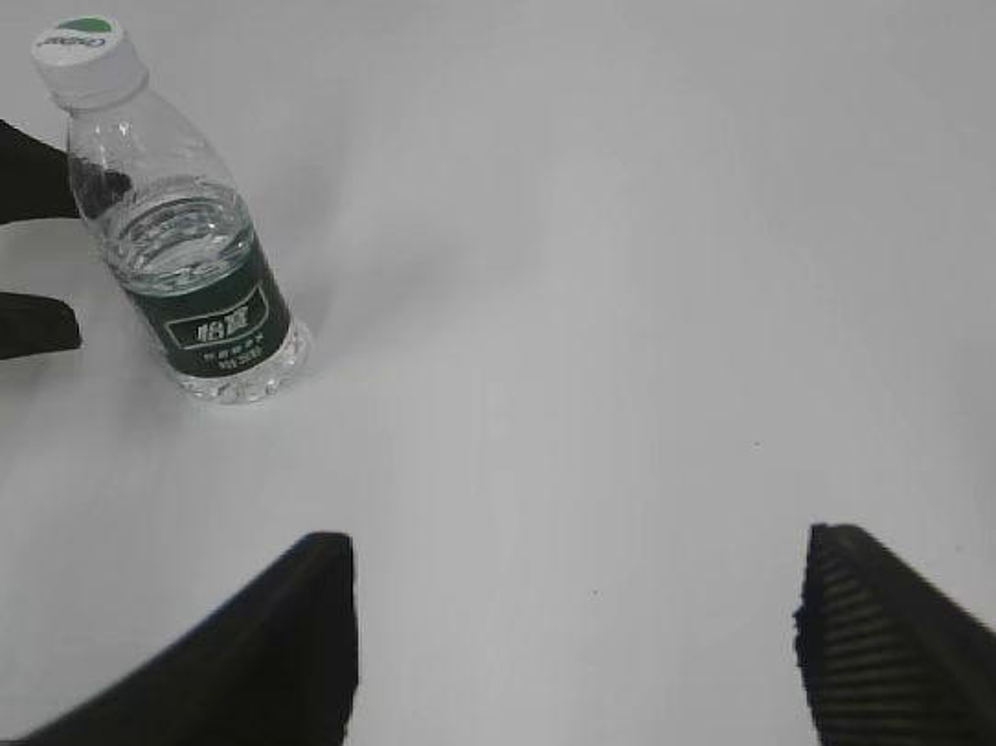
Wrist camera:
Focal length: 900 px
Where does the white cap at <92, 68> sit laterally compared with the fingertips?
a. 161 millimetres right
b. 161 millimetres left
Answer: b
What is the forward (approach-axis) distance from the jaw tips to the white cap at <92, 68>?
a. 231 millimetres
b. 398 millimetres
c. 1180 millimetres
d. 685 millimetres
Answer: a
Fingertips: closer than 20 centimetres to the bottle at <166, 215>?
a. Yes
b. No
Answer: b
